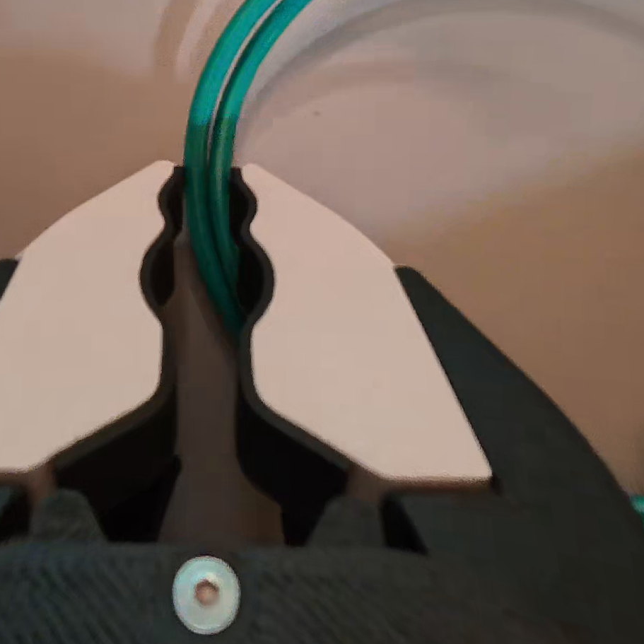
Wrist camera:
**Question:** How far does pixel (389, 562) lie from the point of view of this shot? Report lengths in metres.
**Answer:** 0.062 metres.

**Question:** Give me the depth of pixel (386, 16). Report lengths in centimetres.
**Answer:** 16.3 centimetres.

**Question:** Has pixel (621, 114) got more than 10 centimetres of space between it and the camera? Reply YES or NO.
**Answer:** YES.

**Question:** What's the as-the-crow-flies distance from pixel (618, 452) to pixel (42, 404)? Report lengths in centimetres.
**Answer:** 14.3 centimetres.

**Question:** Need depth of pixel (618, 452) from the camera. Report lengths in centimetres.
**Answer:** 16.6 centimetres.

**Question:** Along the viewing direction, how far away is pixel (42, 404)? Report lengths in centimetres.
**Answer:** 7.0 centimetres.

